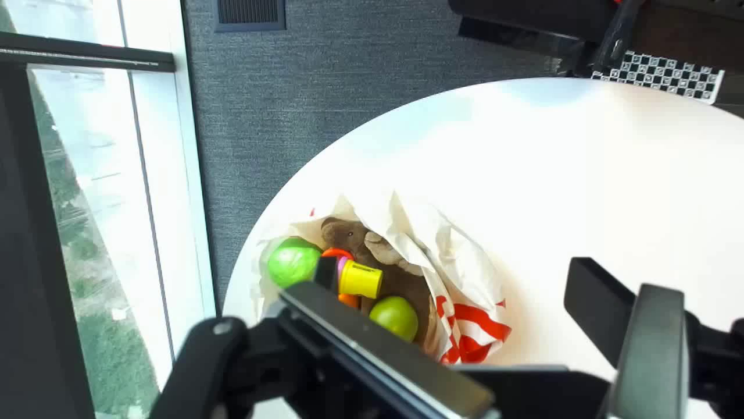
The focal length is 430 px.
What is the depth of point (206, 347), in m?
0.095
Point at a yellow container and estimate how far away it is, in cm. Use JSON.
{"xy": [360, 280], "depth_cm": 54.3}
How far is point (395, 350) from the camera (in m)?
0.089
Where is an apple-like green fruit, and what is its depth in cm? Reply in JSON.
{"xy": [393, 313], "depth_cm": 55.2}
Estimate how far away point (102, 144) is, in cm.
140.0
